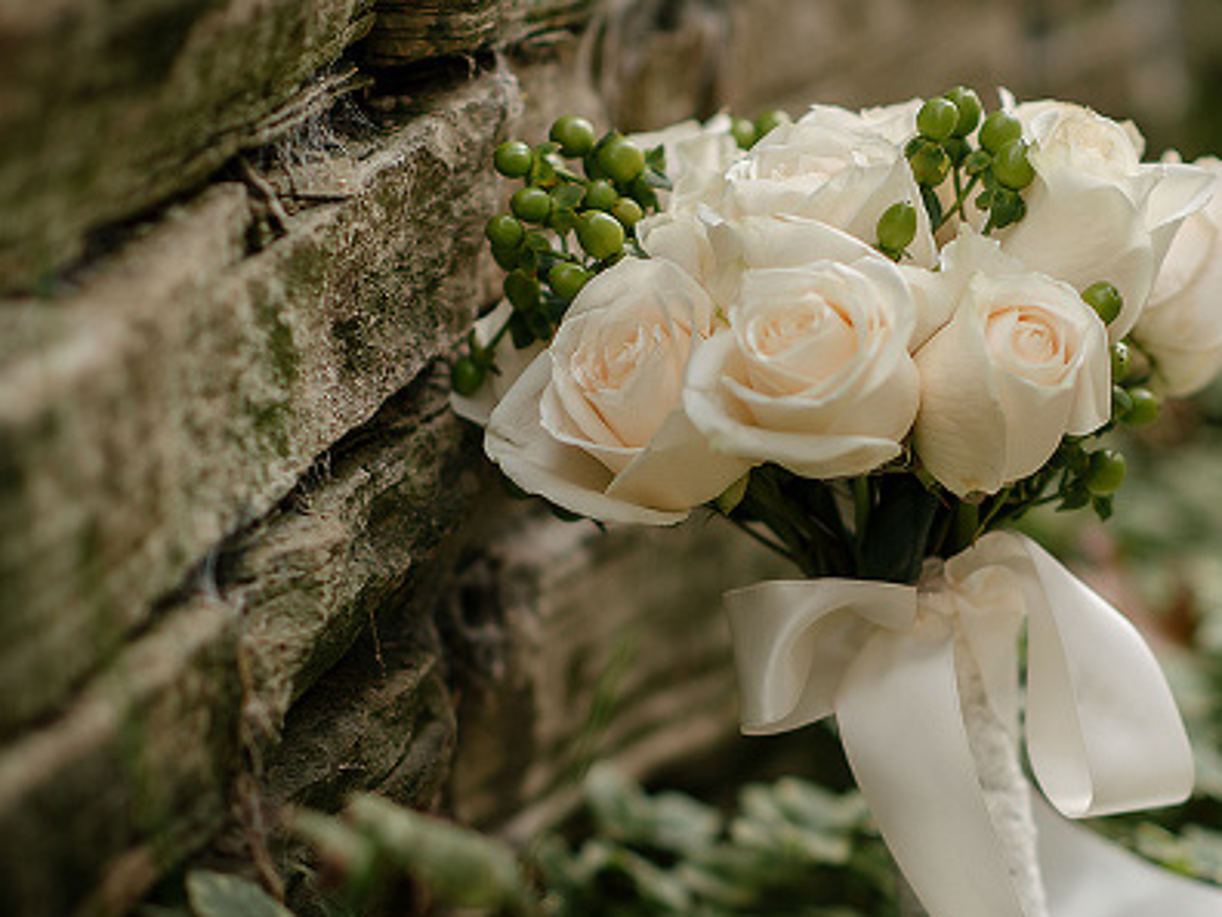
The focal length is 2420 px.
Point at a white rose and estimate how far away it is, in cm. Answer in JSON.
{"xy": [615, 402], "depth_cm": 63.6}
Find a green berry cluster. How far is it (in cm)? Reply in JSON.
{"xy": [560, 230], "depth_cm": 66.9}
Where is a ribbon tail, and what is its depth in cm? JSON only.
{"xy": [942, 816], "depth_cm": 69.5}
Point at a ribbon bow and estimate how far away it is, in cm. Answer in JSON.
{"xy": [1072, 767], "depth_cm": 73.9}
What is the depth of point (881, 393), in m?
0.624
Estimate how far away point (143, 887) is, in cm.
60.7
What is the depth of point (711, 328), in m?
0.646
